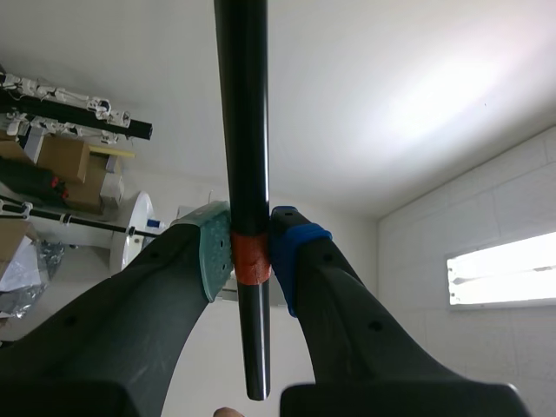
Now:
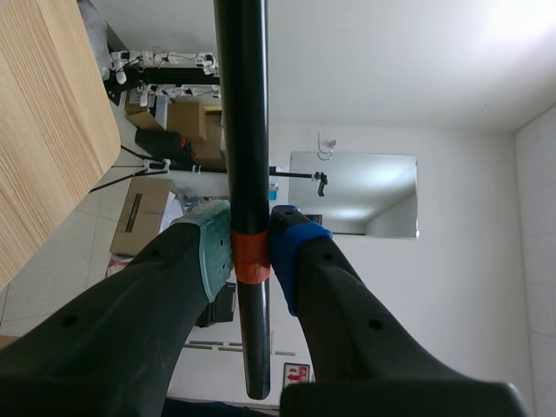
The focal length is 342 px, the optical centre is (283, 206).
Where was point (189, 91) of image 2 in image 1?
[74, 130]
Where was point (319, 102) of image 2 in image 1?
[214, 166]
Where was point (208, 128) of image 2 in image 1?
[89, 170]
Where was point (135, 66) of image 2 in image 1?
[9, 92]
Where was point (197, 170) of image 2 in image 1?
[66, 221]
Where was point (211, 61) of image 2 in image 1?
[106, 107]
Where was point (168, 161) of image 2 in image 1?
[29, 205]
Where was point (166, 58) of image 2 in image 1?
[52, 93]
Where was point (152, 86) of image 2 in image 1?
[28, 116]
